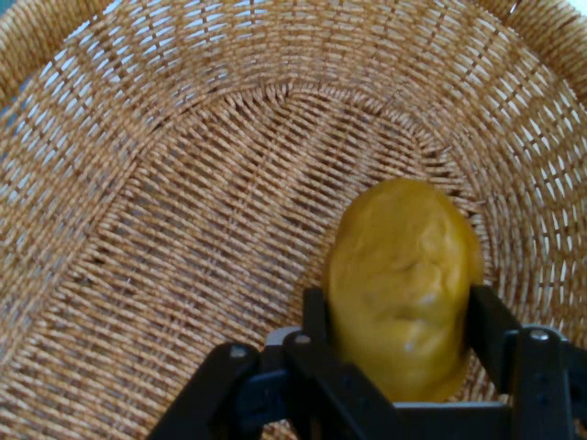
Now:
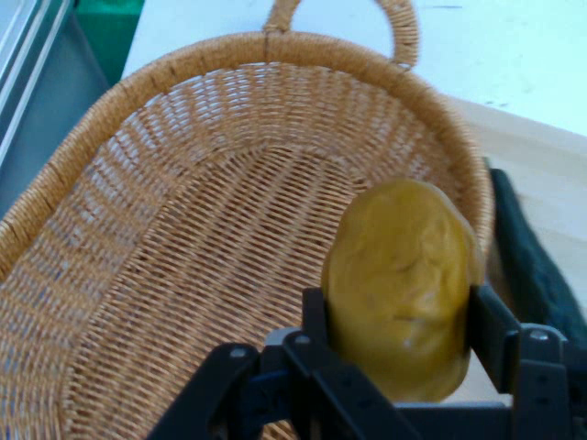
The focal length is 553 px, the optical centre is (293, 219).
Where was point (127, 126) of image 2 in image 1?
[73, 44]
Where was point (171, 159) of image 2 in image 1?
[144, 102]
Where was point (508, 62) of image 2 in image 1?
out of view
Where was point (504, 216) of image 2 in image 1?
out of view
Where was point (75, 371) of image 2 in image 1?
out of view
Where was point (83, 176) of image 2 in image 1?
[0, 128]
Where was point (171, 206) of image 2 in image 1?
[144, 178]
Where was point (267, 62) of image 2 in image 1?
out of view
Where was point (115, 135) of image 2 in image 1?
[52, 59]
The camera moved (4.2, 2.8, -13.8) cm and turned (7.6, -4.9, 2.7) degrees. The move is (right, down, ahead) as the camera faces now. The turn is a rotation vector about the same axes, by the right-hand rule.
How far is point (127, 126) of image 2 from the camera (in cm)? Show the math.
In image 1: (73, 44)
Lens distortion: small
Corrected for the turn = (73, 44) rotated by (-7.6, 4.9, -2.7) degrees = (126, 134)
Disparity in y = 134 − 126 = 8 px, too small to triangulate
Estimated depth ≈ 38.4 cm
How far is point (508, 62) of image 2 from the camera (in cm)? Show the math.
In image 1: out of view, so can't triangulate
Estimated depth ≈ 48.6 cm
